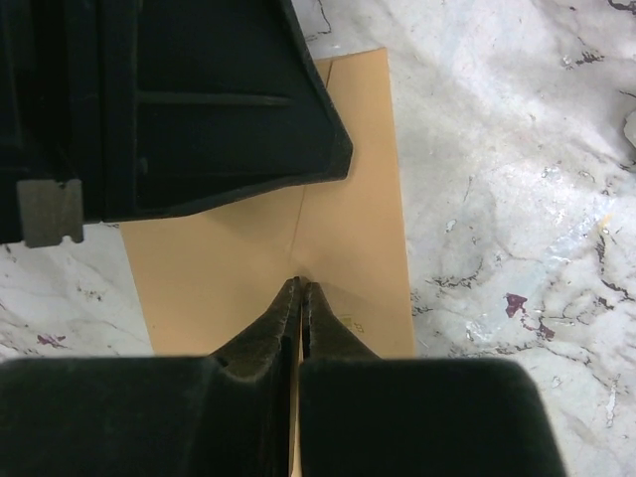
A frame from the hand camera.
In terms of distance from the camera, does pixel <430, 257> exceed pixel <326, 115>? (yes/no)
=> yes
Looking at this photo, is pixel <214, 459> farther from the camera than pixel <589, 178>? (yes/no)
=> no
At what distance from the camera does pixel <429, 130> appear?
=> approx. 134 mm
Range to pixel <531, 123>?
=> approx. 129 mm
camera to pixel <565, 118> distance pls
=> approx. 128 mm
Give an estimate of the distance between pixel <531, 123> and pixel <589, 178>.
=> approx. 28 mm
